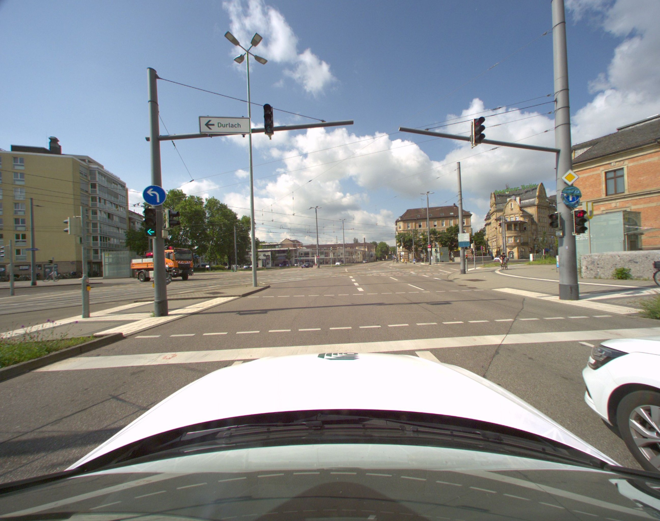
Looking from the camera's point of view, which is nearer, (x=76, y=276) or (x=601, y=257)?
(x=601, y=257)

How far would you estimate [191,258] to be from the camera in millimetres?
27769

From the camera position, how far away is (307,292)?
1275 centimetres

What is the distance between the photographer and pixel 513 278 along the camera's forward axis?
16.4 metres

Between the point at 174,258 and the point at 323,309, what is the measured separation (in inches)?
961

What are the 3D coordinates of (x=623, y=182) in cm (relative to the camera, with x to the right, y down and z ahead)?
(2795, -730, 2386)

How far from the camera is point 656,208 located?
22.2 meters

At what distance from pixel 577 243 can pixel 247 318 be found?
2618 centimetres

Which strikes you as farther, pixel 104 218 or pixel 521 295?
pixel 104 218

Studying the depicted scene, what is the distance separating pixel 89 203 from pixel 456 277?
6894 cm

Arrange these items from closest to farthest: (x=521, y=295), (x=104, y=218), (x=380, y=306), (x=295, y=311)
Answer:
1. (x=295, y=311)
2. (x=380, y=306)
3. (x=521, y=295)
4. (x=104, y=218)

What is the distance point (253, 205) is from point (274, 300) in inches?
279

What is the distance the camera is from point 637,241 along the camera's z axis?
1860 centimetres

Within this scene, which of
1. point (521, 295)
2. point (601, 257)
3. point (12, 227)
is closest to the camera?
point (521, 295)

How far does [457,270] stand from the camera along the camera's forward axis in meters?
28.8

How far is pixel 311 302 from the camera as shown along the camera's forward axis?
943 cm

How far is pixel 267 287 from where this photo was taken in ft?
49.3

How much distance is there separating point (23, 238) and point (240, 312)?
64345mm

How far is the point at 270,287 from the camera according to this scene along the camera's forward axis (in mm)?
15501

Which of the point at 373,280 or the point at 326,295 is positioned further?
the point at 373,280

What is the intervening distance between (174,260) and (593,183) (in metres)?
44.4

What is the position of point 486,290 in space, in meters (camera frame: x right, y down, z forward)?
(7.60, 1.55, 12.35)

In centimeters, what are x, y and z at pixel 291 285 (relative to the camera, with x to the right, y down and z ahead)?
(-287, 174, 1652)
